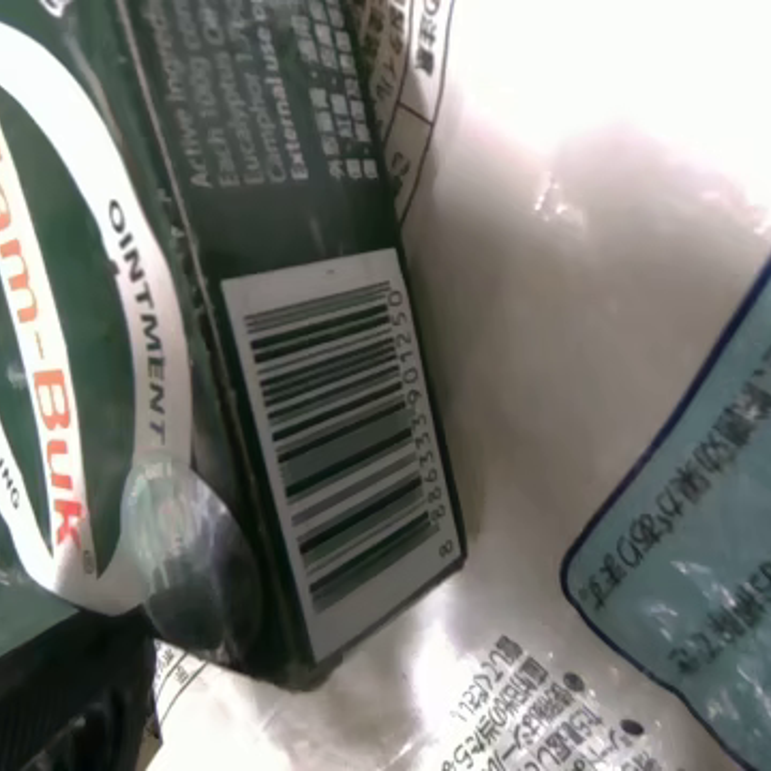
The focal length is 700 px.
### Describe the move, relative to the hand, that would put the fingertips at the printed barcode at (320, 313). (in millimeters)
left by 9 millimetres; up by 53 millimetres; back by 19 millimetres

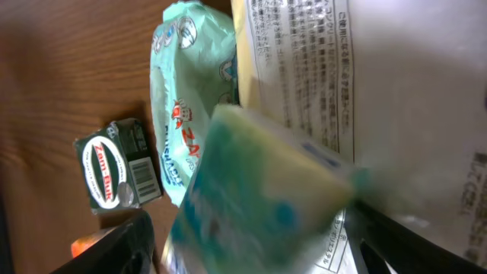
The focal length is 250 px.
### Describe the move, relative to the hand, that would put the fingertips at the packet at (193, 74). (in millimeters)
left by 21 millimetres; up by 50 millimetres; forward by 39 millimetres

